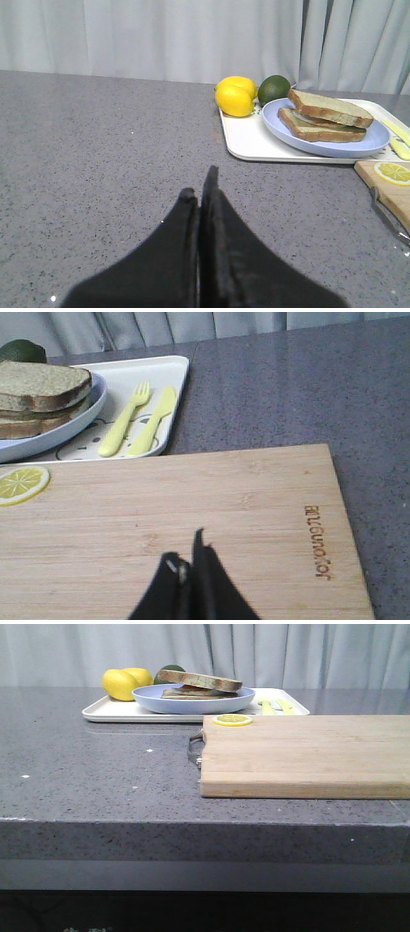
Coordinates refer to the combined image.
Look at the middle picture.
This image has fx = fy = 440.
Looking at this photo, what's the depth of the point at 156,475? Use cm.
39.8 centimetres

How far apart are the point at 156,475 and the cutting board at 165,508 in real space, point to point? Use cm.
4.8 centimetres

How much distance separates the camera from the cutting board at 165,508? Use cm.
35.9 centimetres

What's the z-distance of the point at 176,490 from the camera? Use cm.
37.7 centimetres

Tell me the distance from the viewpoint to the point at 156,479. Use cm.
39.3 centimetres

Is it the point at 363,365 or the point at 217,349 that's farther from the camera?
The point at 217,349

